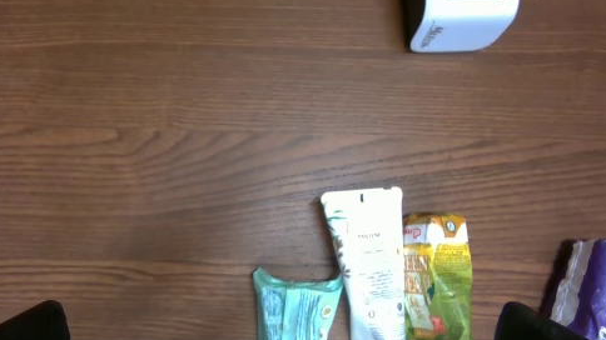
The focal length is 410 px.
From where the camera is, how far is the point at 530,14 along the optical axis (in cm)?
45.9

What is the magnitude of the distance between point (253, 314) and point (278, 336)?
39mm

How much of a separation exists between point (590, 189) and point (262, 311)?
1.156ft

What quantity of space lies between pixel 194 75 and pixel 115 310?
0.231 m

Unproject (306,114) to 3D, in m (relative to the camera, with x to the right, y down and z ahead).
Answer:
(0.002, -0.054, 0.404)

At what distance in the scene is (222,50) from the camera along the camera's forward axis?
40.4 centimetres

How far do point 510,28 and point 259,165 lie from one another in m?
0.308

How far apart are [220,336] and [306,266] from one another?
0.099m

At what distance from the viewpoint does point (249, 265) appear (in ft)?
1.212

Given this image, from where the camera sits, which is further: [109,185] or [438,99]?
[438,99]

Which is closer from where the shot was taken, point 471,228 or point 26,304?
point 26,304

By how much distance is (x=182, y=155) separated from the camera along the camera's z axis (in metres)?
0.379

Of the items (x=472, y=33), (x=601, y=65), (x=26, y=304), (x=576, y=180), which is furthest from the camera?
(x=601, y=65)

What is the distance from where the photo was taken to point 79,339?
0.338 meters

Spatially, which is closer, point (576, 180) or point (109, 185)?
point (109, 185)

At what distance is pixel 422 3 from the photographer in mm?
385

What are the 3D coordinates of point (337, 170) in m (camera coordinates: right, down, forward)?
(0.032, 0.001, 0.397)

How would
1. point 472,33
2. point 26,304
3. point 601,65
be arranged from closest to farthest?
point 26,304 < point 472,33 < point 601,65

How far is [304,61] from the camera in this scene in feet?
1.357

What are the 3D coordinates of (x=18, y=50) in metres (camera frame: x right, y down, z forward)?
(-0.277, -0.116, 0.376)

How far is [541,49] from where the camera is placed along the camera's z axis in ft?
1.486

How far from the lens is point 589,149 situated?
0.438 meters

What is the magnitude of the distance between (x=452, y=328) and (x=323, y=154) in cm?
18.7
